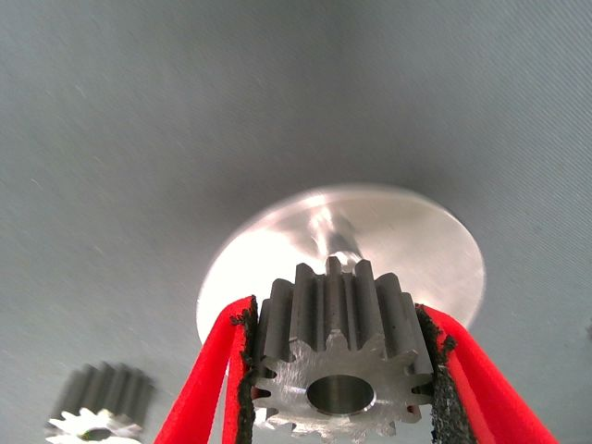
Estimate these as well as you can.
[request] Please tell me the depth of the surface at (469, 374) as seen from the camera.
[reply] That's 0.070 metres.
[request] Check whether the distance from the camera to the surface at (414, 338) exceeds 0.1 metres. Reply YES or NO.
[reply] NO
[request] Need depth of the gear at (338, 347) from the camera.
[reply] The depth is 0.073 metres.
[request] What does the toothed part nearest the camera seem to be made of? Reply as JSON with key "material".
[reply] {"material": "metal"}
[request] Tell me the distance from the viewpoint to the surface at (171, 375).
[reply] Approximately 0.188 metres.
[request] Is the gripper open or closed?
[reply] The gripper is closed on a toothed metal part.
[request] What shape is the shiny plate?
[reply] The shiny plate is a round disc.
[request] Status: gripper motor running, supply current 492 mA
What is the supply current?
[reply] 492 mA
